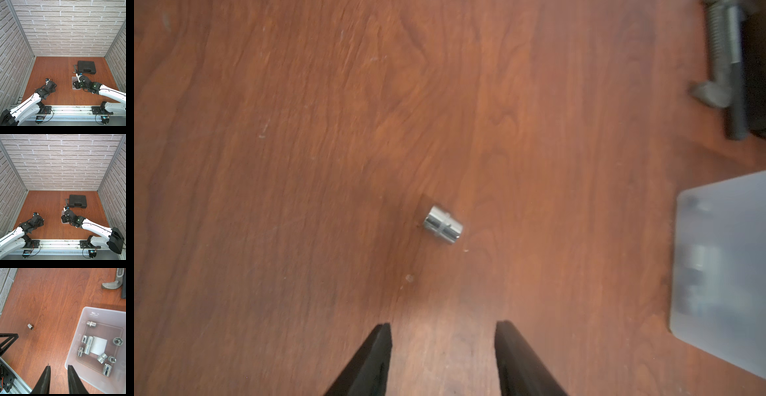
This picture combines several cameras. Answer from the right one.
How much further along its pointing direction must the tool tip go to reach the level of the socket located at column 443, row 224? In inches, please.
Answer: about 2.4 inches
